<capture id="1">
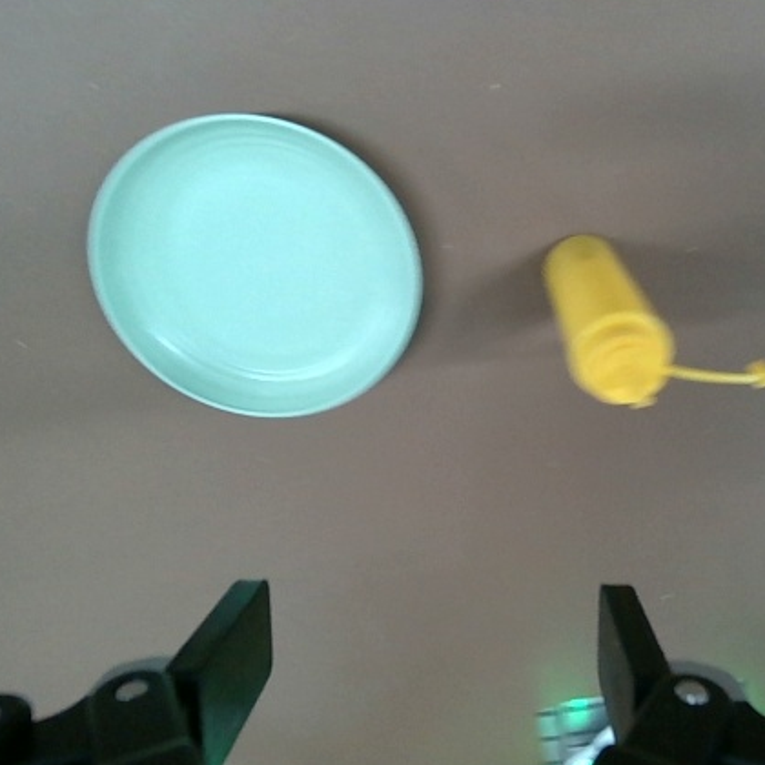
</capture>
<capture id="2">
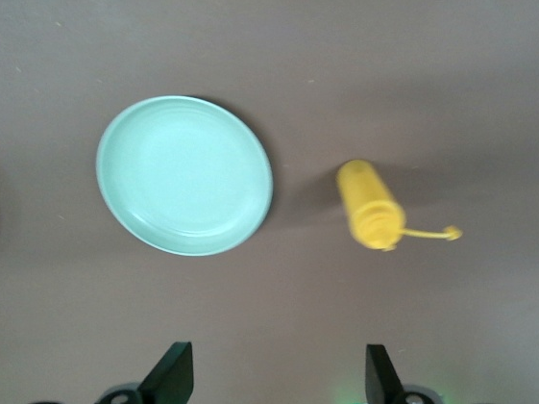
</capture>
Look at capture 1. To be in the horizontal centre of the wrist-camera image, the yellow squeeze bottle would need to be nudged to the left.
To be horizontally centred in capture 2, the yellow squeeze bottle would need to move left.
